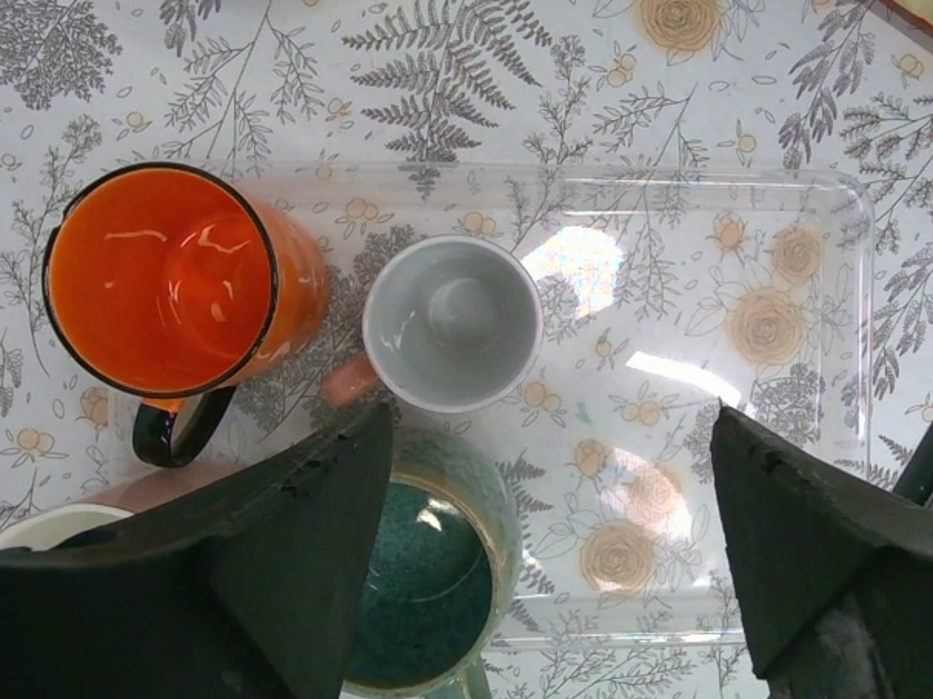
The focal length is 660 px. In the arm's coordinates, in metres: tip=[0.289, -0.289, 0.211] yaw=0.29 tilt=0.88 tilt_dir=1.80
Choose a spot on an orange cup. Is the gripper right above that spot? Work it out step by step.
Orange cup: at (185, 271)
Spot straight below the gripper: (528, 374)
Gap right in the picture ≈ -0.169 m
Gap up in the picture ≈ 0.052 m
Picture right, in the arm's axes = (cos(yaw), sin(yaw)) = (cos(0.29), sin(0.29)) = (0.958, 0.286)
Picture up, in the arm's axes = (-sin(yaw), cos(yaw)) = (-0.286, 0.958)
Move = gap right * picture right + gap up * picture up = -0.169 * (0.958, 0.286) + 0.052 * (-0.286, 0.958) = (-0.177, 0.001) m
Target = tip + move = (0.289, -0.289) + (-0.177, 0.001) = (0.112, -0.288) m
Length of the move = sqrt((-0.177)^2 + 0.001^2) = 0.177 m
Lined up (within 0.02 m)? 0.177 >= 0.02, so no
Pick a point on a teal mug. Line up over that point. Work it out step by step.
Teal mug: at (447, 545)
Spot straight below the gripper: (528, 374)
Gap right in the picture ≈ -0.041 m
Gap up in the picture ≈ -0.087 m
Picture right, in the arm's axes = (cos(yaw), sin(yaw)) = (cos(0.29), sin(0.29)) = (0.958, 0.286)
Picture up, in the arm's axes = (-sin(yaw), cos(yaw)) = (-0.286, 0.958)
Move = gap right * picture right + gap up * picture up = -0.041 * (0.958, 0.286) + (-0.087) * (-0.286, 0.958) = (-0.014, -0.095) m
Target = tip + move = (0.289, -0.289) + (-0.014, -0.095) = (0.275, -0.384) m
Length of the move = sqrt((-0.014)^2 + (-0.095)^2) = 0.096 m
Lined up to begin with (within 0.02 m)? 0.096 >= 0.02, so no
